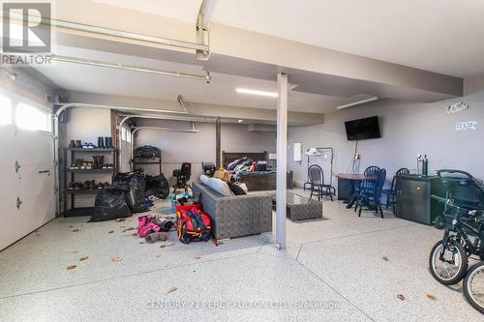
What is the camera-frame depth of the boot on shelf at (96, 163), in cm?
464.8
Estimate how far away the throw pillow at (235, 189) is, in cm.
350.4
